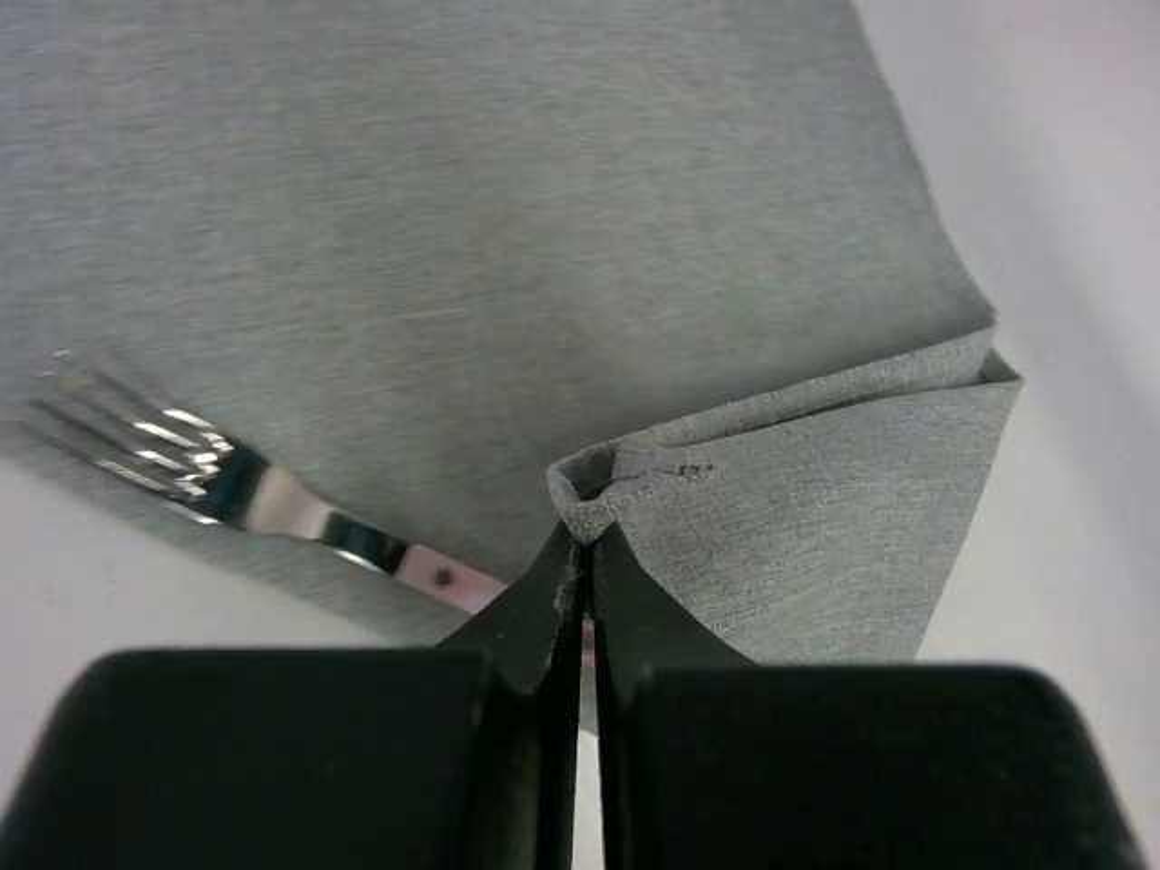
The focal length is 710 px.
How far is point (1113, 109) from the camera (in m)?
0.351
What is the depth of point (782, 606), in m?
0.210
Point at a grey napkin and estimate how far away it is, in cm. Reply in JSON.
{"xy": [441, 245], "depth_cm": 23.1}
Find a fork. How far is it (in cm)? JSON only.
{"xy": [91, 415], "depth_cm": 19.2}
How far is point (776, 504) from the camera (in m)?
0.209
